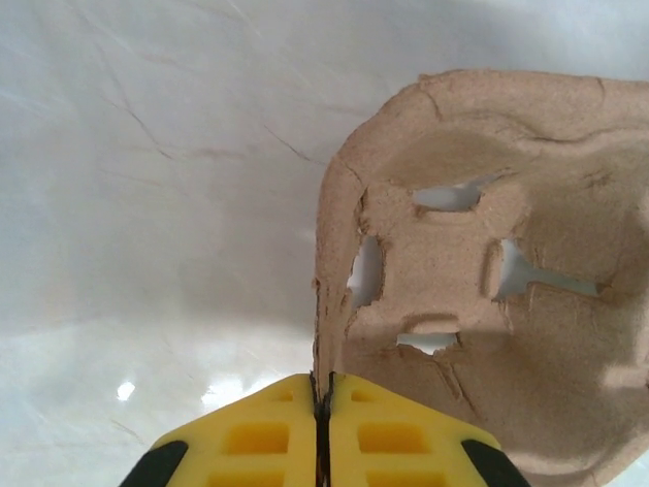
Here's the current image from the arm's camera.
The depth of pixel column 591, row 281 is five inches.
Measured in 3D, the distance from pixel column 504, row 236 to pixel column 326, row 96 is three inches.
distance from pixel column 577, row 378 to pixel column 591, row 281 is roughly one inch
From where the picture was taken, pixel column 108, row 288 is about five inches away.
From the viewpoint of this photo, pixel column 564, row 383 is five inches away.
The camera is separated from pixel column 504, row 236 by five inches.
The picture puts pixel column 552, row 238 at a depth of five inches.
